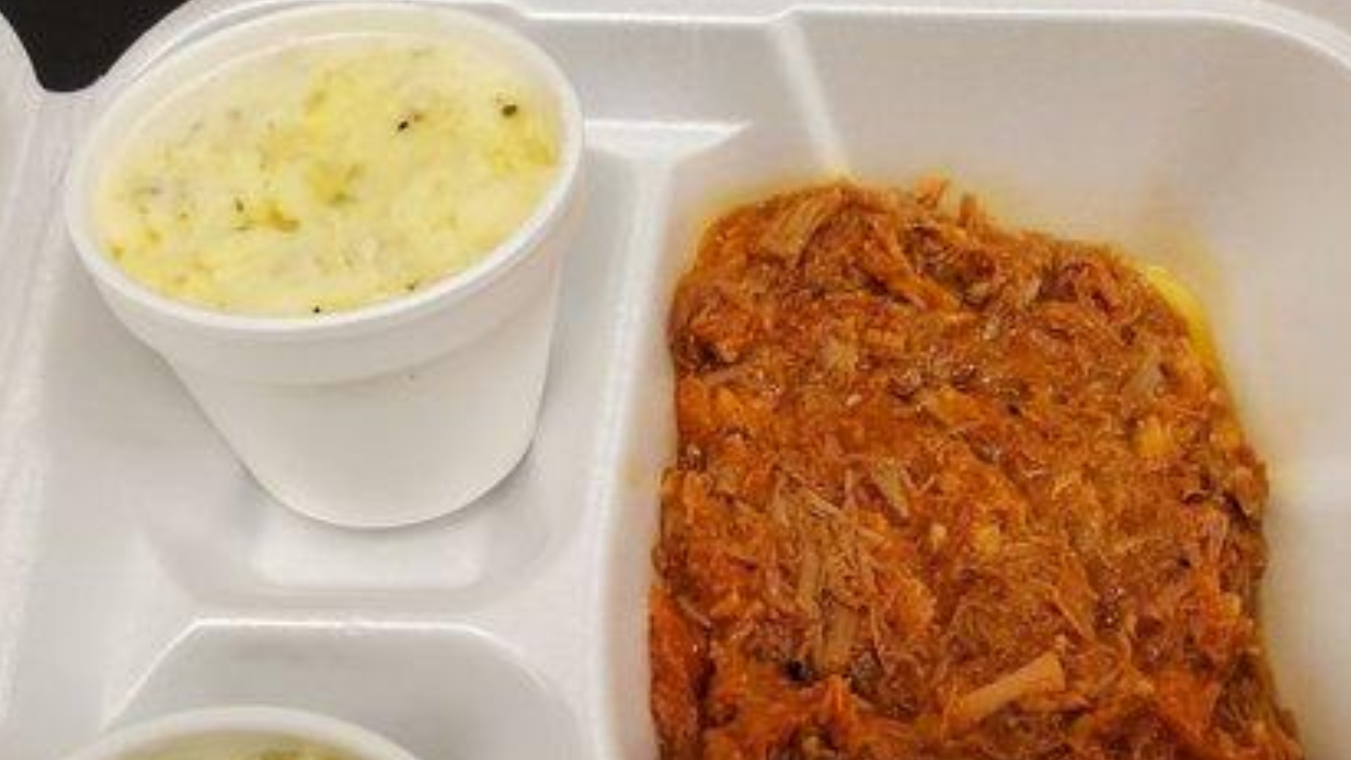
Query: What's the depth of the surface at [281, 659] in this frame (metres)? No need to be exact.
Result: 0.36
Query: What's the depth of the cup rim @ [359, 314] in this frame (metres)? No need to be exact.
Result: 0.32
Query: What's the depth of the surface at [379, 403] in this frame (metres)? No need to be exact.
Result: 0.34
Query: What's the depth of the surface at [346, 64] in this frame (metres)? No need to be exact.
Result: 0.35
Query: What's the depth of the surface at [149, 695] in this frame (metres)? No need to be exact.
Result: 0.36
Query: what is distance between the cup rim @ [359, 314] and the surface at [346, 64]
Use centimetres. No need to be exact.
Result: 5
